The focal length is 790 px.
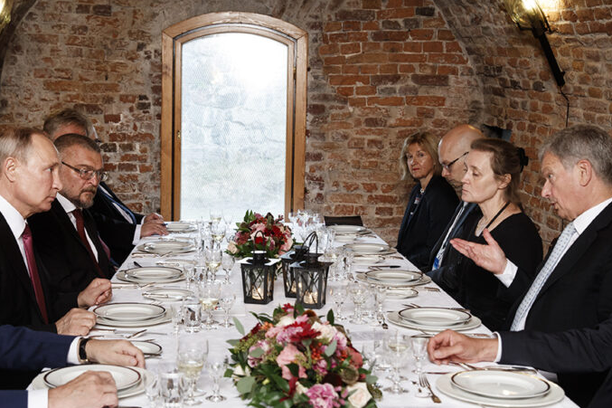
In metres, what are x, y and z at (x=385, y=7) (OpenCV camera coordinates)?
(0.69, -1.71, 6.87)

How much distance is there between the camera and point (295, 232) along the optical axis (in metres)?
4.44

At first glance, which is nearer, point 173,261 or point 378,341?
point 378,341

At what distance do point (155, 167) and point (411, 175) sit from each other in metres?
2.45

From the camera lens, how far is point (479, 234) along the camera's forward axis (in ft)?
12.4

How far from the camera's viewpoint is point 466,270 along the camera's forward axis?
3723 mm

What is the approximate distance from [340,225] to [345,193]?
178 centimetres

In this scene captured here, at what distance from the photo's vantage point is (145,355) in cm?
240

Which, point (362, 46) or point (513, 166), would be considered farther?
point (362, 46)

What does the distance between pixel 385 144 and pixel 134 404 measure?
207 inches

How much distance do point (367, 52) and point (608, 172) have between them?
427 centimetres

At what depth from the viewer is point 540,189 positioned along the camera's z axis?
582 centimetres

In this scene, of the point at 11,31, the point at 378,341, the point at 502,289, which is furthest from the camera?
the point at 11,31

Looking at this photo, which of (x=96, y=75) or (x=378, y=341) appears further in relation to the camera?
(x=96, y=75)

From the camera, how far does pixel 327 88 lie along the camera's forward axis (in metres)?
6.95

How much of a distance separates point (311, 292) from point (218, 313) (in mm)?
399

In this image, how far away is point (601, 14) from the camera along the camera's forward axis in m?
4.65

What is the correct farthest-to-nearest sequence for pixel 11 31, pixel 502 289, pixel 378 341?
pixel 11 31 > pixel 502 289 > pixel 378 341

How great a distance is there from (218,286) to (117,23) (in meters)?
4.56

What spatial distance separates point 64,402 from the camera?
1.94m

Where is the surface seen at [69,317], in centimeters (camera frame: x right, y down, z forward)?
(-80, 38, 267)

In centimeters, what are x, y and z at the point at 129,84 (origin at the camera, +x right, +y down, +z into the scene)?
(-152, -103, 677)

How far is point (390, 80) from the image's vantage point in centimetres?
697
